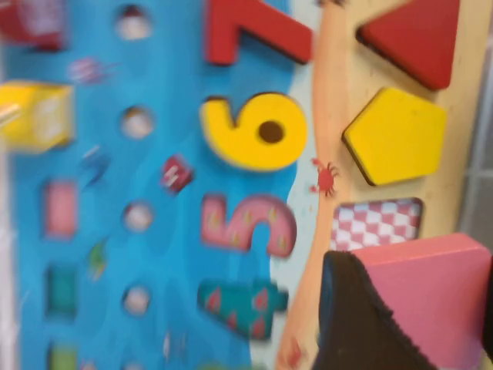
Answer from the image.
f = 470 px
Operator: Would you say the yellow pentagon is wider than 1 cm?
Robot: Yes
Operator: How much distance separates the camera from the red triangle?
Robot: Roughly 16.1 cm
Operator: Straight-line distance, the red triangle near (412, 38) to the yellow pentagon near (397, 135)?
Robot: Roughly 3.3 cm
